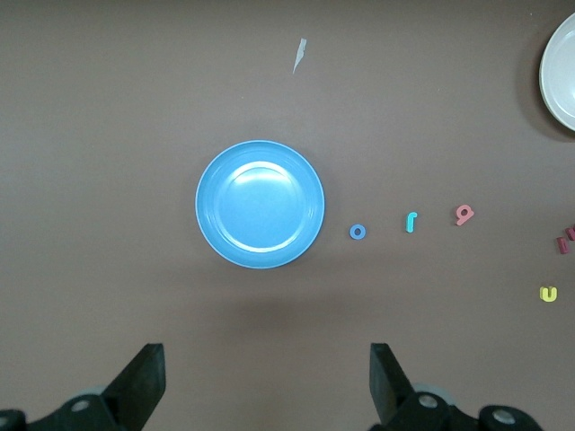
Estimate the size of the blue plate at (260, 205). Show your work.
Real size ≈ 19.9 cm
Opposite edges: (195, 204), (324, 204)
Apparent size = 324 − 195 = 129 px
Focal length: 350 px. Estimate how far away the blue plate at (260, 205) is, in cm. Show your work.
Depth = focal length × real size ÷ apparent size = 350 × 19.9 ÷ 129 = 54.0 cm
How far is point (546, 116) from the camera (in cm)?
54.9
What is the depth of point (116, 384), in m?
0.12
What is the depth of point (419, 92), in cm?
54.3
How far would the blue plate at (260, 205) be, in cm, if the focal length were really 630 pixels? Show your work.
Depth = focal length × real size ÷ apparent size = 630 × 19.9 ÷ 129 = 97.2 cm
